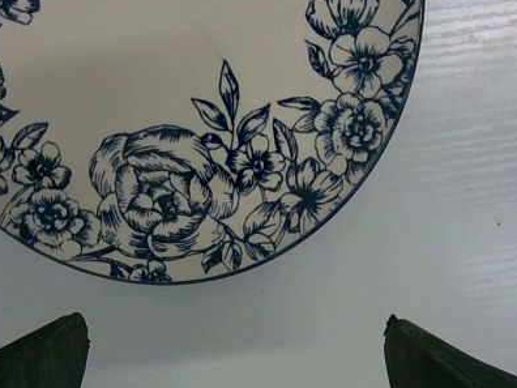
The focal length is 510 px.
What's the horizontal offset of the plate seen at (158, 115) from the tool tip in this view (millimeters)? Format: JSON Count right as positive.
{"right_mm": -36}
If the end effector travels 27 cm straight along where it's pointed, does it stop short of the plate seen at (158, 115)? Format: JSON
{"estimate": false}
